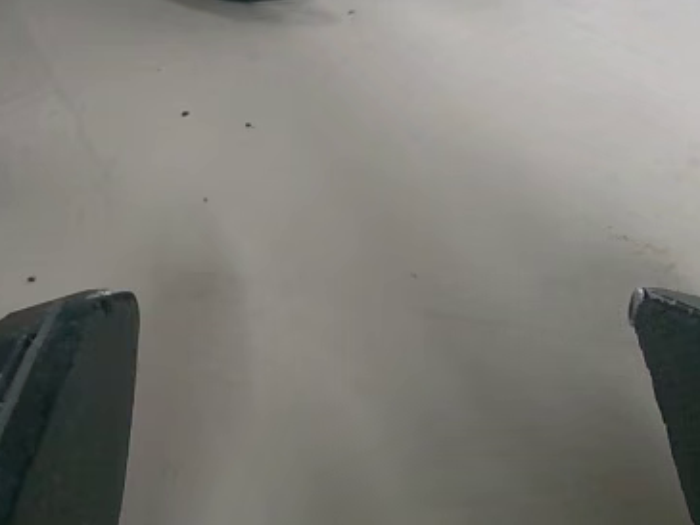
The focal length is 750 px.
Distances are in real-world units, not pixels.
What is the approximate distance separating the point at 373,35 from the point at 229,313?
3.62 inches

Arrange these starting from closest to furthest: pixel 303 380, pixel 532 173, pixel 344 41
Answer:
1. pixel 303 380
2. pixel 532 173
3. pixel 344 41

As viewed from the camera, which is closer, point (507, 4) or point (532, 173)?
point (532, 173)

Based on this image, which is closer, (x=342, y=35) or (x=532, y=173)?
(x=532, y=173)

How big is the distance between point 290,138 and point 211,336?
0.054 m

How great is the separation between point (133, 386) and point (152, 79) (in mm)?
98

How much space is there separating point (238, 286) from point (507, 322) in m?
0.044

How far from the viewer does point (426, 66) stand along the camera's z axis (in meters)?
0.173

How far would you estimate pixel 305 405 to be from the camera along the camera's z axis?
4.27 inches

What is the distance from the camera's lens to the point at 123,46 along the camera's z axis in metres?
0.183

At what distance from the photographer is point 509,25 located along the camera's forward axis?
184mm

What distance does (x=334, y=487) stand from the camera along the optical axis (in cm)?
10.0

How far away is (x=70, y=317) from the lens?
0.255ft

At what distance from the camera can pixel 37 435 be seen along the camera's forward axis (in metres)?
0.063

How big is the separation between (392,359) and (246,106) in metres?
0.076

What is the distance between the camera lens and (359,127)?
0.517ft

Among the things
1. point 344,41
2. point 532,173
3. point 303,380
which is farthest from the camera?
point 344,41

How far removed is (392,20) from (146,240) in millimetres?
91

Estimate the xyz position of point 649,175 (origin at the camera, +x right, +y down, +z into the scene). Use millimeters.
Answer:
(56, -16, 142)

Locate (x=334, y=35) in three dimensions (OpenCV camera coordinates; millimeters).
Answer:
(-4, -56, 182)

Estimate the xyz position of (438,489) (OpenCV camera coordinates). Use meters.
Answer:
(0.011, 0.029, 0.098)

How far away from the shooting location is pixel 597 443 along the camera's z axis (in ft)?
0.328
